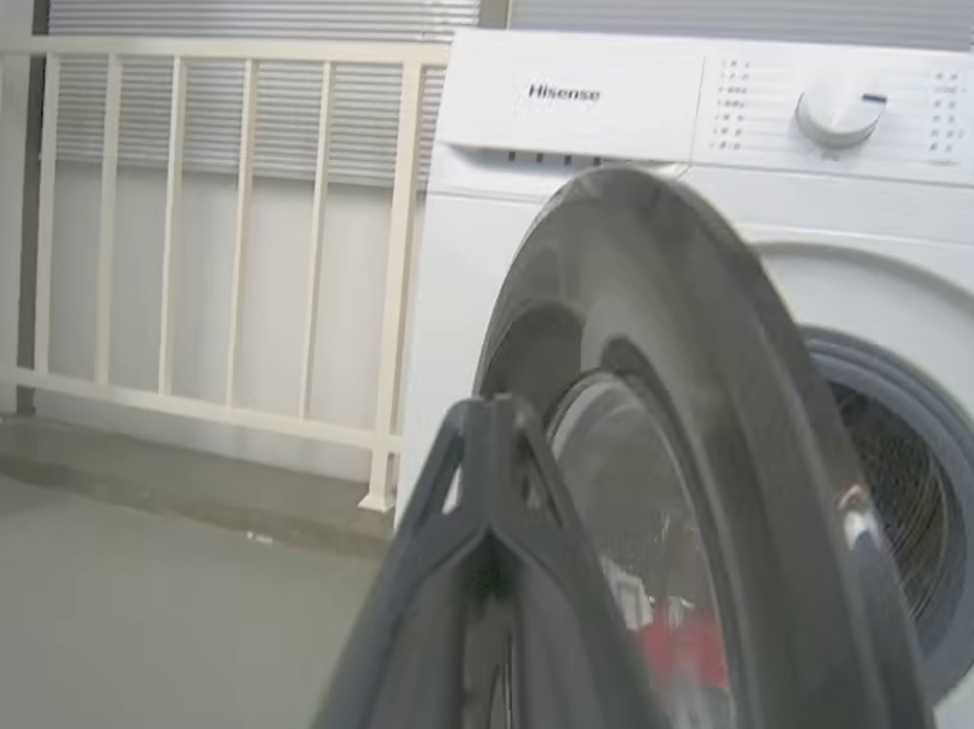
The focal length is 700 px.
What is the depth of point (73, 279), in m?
1.46
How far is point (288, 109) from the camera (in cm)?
133.0
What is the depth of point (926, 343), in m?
0.48
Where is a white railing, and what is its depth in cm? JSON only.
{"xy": [414, 57], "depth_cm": 123.5}
